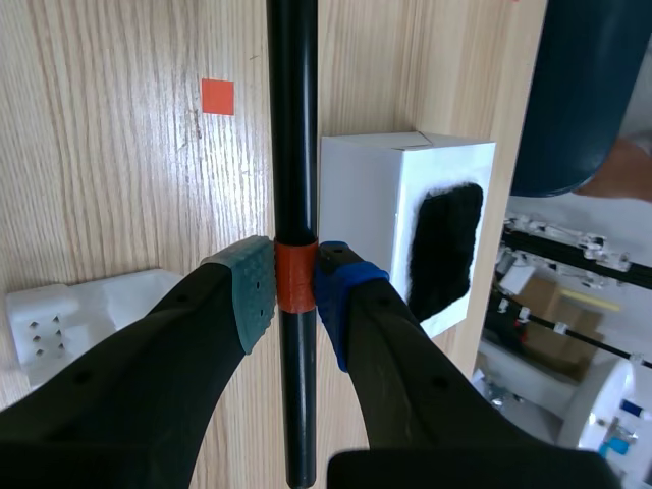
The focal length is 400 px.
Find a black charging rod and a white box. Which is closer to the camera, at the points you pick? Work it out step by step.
Black charging rod: at (293, 122), depth ~ 9.4 cm
White box: at (397, 204), depth ~ 24.2 cm
Compare the depths: 9.4 < 24.2
Closer: black charging rod
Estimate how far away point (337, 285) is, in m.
0.096
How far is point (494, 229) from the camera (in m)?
0.499
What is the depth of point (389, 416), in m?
0.071
